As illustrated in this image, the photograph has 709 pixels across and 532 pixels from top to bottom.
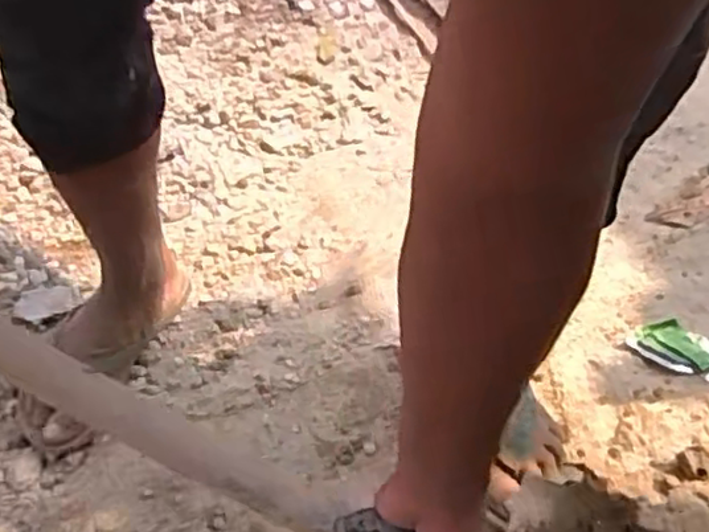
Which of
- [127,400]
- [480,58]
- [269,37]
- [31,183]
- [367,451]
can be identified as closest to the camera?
[480,58]

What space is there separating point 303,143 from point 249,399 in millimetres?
437

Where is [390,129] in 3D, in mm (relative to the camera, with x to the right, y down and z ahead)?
(54, -205, 1257)

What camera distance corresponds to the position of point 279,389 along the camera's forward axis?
0.942m

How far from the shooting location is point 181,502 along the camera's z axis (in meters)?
0.849

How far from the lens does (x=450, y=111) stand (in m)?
0.387

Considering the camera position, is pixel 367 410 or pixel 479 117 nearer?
pixel 479 117

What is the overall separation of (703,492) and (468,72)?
0.636m

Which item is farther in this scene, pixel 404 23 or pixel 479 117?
pixel 404 23

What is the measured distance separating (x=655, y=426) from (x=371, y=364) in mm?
317

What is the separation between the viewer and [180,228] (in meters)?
1.088

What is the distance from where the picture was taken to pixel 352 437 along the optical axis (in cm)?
90.3

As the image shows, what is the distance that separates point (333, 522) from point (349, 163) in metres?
0.691

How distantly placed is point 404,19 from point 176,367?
779 millimetres

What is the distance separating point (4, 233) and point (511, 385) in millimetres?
778

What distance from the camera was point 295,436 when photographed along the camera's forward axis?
35.64 inches

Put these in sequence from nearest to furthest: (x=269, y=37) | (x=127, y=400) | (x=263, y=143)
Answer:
(x=127, y=400), (x=263, y=143), (x=269, y=37)

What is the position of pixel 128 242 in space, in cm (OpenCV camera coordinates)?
(-23.0, -2.4, 85.3)

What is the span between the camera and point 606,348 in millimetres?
983

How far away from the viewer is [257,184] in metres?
1.157

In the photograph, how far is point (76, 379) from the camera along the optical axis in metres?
0.591

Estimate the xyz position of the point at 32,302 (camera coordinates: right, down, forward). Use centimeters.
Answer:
(-38.4, 4.3, 99.7)

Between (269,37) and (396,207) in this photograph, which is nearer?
(396,207)
